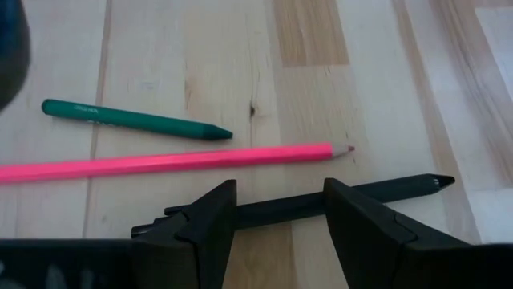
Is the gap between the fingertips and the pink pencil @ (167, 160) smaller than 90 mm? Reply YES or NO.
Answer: YES
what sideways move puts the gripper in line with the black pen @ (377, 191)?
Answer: 4.0 cm right
